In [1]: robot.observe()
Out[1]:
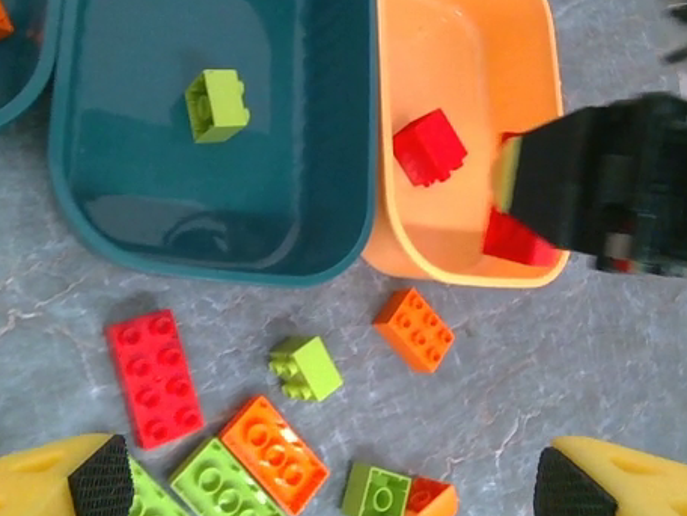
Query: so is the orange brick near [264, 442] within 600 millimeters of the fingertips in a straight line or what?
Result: Yes
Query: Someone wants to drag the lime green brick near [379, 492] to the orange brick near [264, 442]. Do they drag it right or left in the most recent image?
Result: Left
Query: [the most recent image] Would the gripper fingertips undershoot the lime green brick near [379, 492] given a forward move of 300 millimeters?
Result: No
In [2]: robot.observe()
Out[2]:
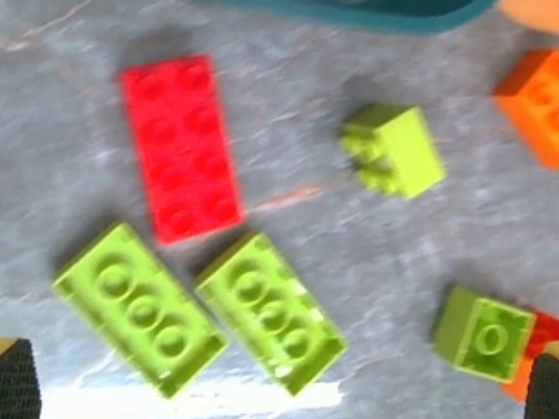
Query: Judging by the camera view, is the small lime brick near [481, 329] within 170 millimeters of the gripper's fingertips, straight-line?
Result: No
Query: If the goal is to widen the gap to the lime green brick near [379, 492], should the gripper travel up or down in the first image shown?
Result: Up
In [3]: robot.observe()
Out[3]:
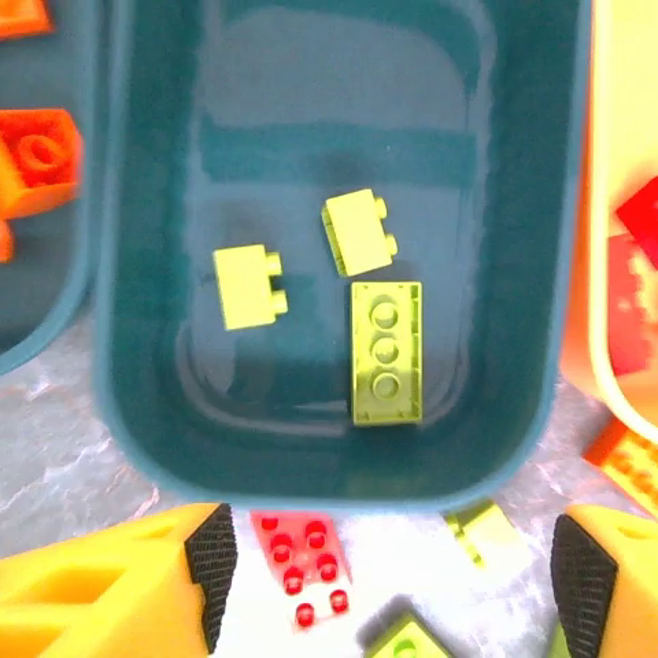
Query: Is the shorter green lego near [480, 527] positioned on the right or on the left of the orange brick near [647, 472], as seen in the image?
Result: Left
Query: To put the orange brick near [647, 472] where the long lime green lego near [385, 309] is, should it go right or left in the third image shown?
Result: Left
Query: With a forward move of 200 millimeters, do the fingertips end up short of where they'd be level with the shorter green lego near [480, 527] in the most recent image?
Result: No
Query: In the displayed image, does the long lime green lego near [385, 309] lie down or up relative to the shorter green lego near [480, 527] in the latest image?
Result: Up
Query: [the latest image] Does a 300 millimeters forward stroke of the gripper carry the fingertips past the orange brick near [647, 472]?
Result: Yes
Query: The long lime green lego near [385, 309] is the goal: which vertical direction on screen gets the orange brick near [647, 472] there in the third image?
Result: Up
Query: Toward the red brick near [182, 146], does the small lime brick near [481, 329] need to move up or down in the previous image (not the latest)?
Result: Up
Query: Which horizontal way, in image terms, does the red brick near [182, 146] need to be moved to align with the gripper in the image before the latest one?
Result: Right
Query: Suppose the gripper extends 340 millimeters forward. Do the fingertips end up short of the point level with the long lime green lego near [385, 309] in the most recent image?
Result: No
